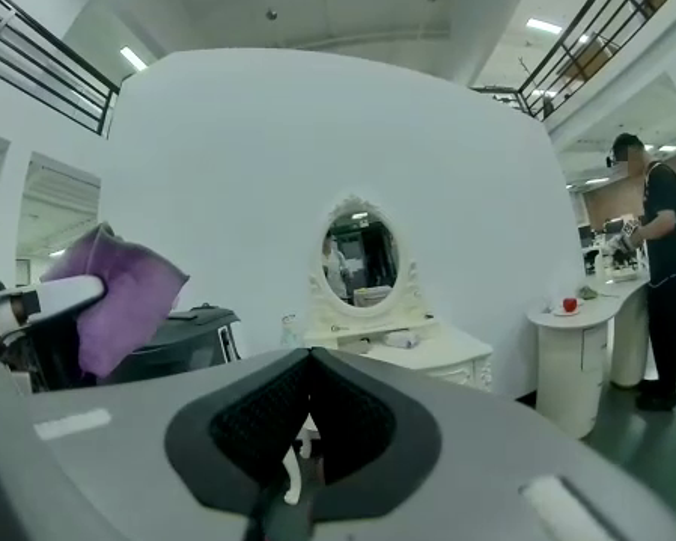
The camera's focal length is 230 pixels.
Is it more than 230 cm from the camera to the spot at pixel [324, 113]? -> No.
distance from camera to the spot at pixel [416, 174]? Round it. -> 134 cm.
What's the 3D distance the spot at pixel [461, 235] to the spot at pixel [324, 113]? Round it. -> 123 cm.
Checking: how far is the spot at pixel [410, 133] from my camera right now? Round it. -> 135 cm.
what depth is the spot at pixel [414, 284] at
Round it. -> 134 cm.
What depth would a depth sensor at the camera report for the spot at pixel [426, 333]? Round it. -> 123 cm.
